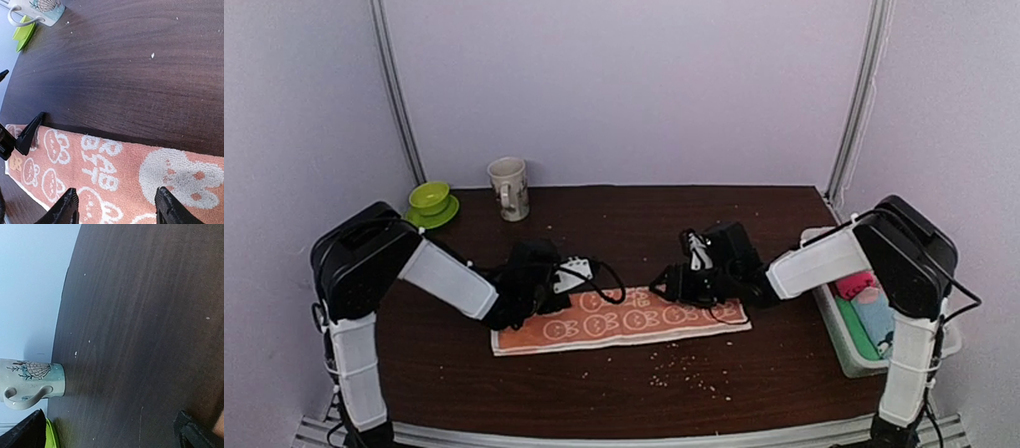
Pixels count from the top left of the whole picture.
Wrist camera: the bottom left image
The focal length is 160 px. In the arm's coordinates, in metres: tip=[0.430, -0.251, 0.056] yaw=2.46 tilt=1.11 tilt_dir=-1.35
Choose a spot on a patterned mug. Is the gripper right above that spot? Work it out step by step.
Patterned mug: at (30, 380)
Spot straight below the gripper: (153, 411)
Offset right in the image: about -0.228 m
Offset up in the image: about 0.005 m
Image right, in the arm's axes = (cos(yaw), sin(yaw)) = (cos(2.46), sin(2.46)) = (-0.777, 0.630)
Image up, in the arm's axes = (-sin(yaw), cos(yaw)) = (-0.630, -0.777)
Move = offset right * image right + offset up * image up = -0.228 * (-0.777, 0.630) + 0.005 * (-0.630, -0.777) = (0.174, -0.148) m
New position = tip + move = (0.430, -0.251) + (0.174, -0.148) = (0.604, -0.399) m
Distance to move = sqrt(0.174^2 + (-0.148)^2) = 0.228 m
Lined up (within 0.02 m)? 0.228 >= 0.02, so no
